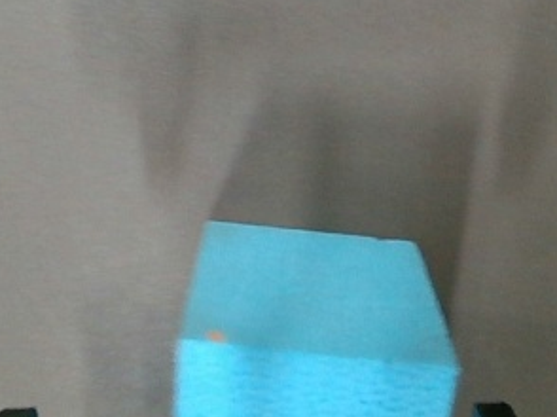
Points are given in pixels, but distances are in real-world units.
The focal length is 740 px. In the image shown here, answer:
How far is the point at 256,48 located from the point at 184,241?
0.057 m

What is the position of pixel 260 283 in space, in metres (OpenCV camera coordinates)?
(-0.004, 0.017, 0.168)

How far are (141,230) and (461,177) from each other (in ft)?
0.292

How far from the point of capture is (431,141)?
0.640 feet

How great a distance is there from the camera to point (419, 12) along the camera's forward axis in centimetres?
18.3

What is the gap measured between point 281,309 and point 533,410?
110 mm

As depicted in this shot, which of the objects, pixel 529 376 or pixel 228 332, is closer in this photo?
pixel 228 332

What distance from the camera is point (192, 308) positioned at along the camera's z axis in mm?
153

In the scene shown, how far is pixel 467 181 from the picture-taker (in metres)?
0.199

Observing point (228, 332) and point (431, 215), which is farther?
point (431, 215)

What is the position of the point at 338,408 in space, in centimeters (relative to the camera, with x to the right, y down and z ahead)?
(1.1, 3.8, 14.3)

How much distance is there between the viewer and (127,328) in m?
0.213

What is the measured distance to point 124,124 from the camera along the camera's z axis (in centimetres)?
19.5

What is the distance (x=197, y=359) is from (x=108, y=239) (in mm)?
75

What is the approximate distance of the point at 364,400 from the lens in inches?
5.60

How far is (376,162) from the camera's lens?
0.648 ft

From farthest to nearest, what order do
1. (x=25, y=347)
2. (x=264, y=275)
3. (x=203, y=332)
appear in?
(x=25, y=347), (x=264, y=275), (x=203, y=332)

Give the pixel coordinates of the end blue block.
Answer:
(309, 376)
